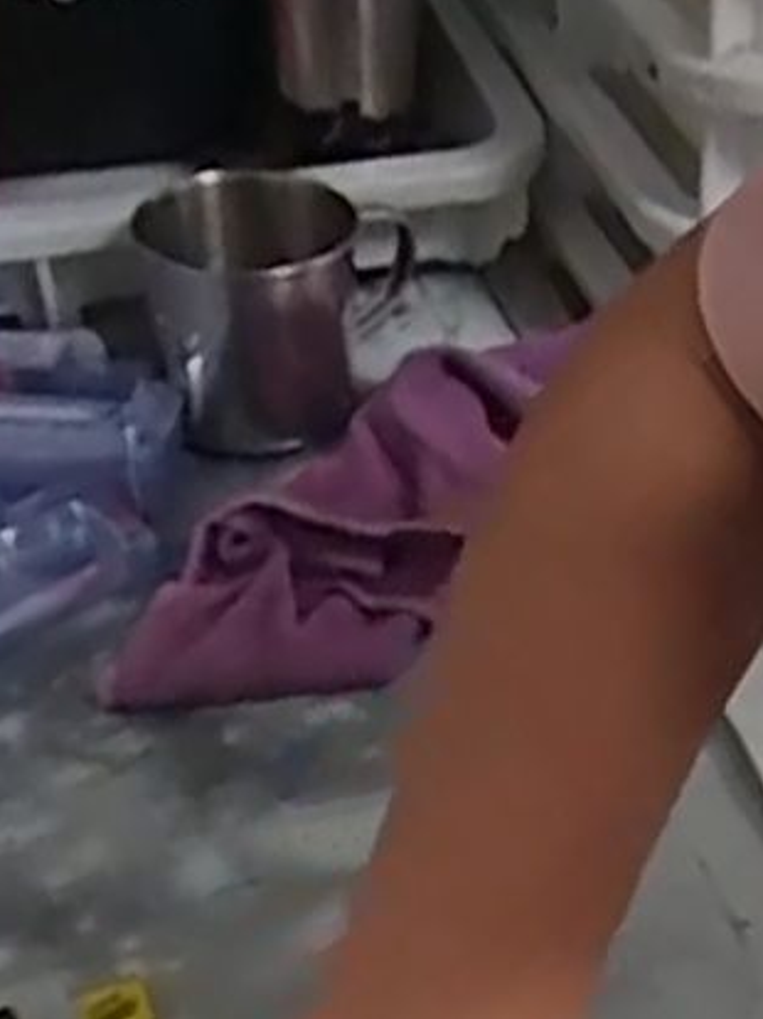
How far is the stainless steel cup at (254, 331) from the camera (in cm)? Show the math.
Opposite edges: (260, 169), (260, 459)
Actual size ≈ 11.1 cm
Size in pixels = 459 - 169 = 290 px
Focal length ≈ 1700 px
Depth = focal length * actual size / size in pixels = 1700 * 11.1 / 290 = 65.1 cm
